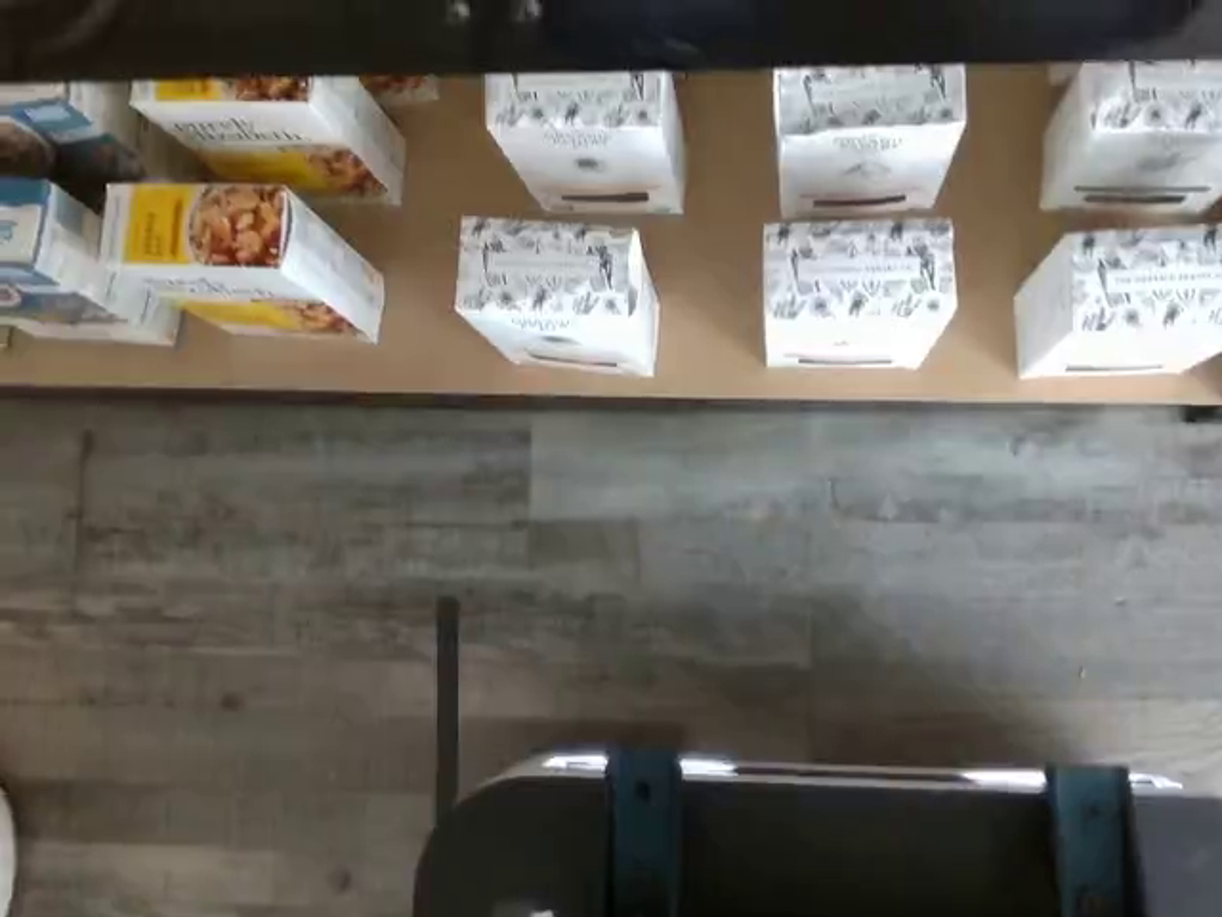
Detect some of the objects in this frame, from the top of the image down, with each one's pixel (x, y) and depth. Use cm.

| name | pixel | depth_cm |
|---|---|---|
| yellow white cereal box | [392, 90] | 99.0 |
| blue white food box | [92, 130] | 86.2 |
| white patterned box | [1135, 134] | 75.7 |
| yellow white cereal box | [316, 136] | 85.7 |
| white patterned box | [850, 138] | 78.4 |
| white patterned box | [589, 142] | 83.0 |
| yellow white cereal box | [235, 256] | 78.9 |
| blue white food box | [54, 283] | 83.9 |
| white patterned box | [543, 293] | 77.8 |
| white patterned box | [879, 293] | 75.0 |
| white patterned box | [1121, 300] | 72.9 |

